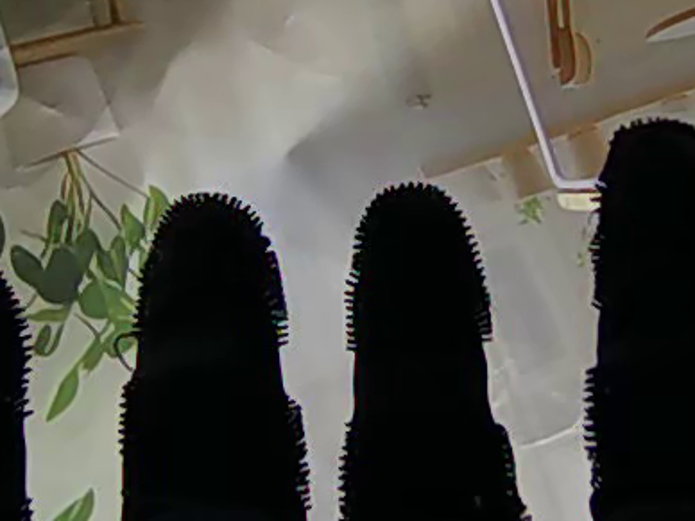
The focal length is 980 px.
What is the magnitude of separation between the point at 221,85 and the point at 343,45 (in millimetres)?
98

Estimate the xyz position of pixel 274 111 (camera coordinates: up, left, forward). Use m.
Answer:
(0.113, 0.053, 0.736)

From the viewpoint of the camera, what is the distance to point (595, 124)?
777mm

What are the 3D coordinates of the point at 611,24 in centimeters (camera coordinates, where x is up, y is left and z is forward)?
(19.8, -22.3, 79.1)

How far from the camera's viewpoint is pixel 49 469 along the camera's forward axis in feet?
2.313

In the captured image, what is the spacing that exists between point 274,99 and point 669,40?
0.338 m

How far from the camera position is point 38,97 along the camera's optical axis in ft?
2.305

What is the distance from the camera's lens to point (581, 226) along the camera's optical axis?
2.464ft

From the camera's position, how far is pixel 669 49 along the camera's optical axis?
0.794m

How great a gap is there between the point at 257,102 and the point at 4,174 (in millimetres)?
181

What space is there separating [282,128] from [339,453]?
0.788 feet

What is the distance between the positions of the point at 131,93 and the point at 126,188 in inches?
2.70

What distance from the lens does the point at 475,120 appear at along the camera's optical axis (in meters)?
0.768

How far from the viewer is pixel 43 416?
27.65 inches

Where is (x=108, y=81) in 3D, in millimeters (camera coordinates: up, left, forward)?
(130, 170, 710)

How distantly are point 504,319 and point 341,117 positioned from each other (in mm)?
196

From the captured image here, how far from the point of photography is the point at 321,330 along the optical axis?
0.737 meters

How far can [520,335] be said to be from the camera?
728 millimetres
